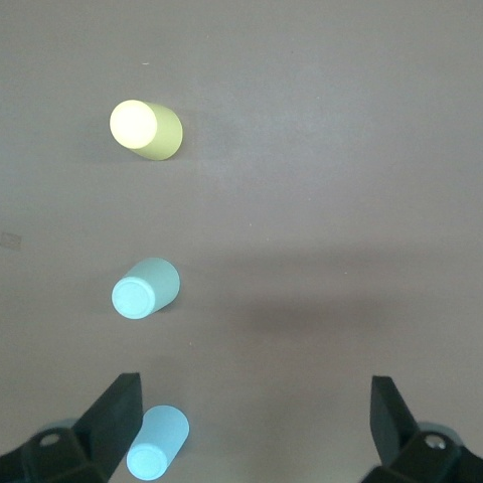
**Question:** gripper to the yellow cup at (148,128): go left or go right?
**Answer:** left

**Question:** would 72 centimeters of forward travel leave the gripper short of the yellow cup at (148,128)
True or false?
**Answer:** false

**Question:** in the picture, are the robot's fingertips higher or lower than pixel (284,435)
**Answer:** higher

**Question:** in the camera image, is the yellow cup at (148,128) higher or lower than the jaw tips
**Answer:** higher

